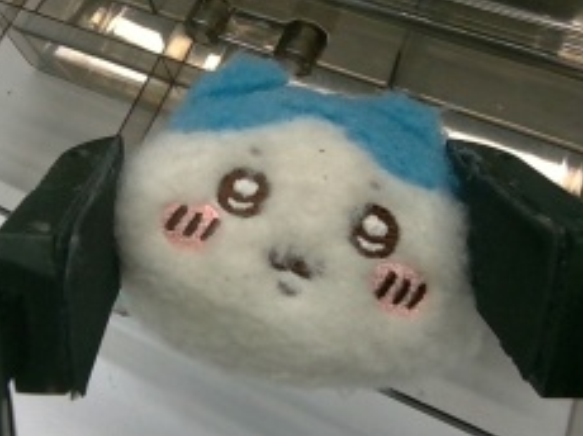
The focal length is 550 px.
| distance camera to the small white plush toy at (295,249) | 0.069 m |
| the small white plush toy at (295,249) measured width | 0.049 m |
